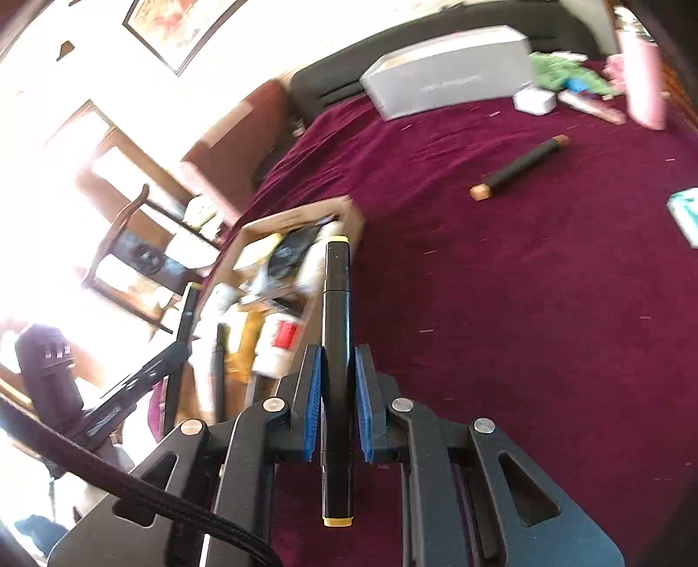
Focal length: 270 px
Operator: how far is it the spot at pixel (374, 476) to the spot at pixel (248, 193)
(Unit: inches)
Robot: 58.3 in.
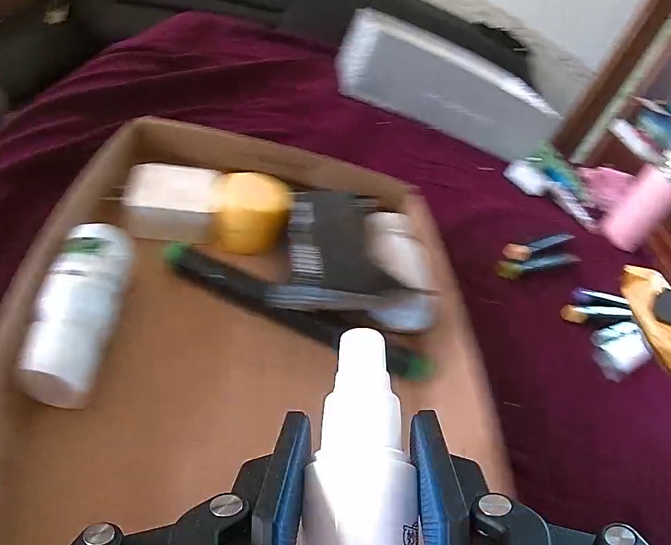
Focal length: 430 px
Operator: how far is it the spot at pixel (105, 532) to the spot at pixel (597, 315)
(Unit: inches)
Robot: 16.1 in.
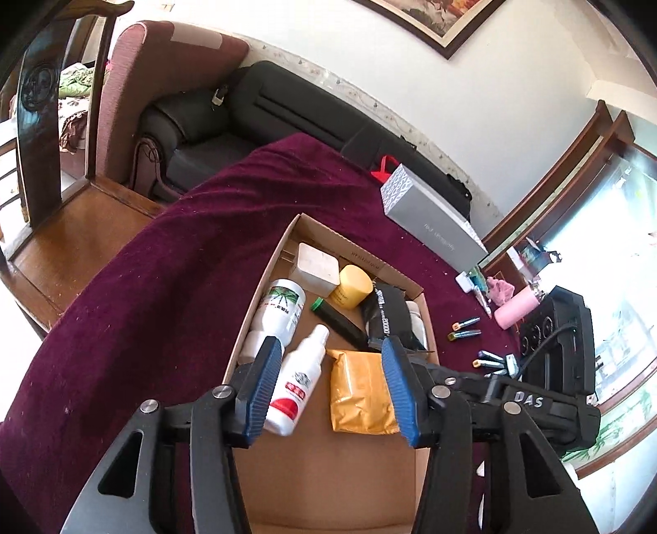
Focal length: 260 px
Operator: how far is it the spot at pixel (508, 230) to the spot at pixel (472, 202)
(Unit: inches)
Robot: 14.5 in.
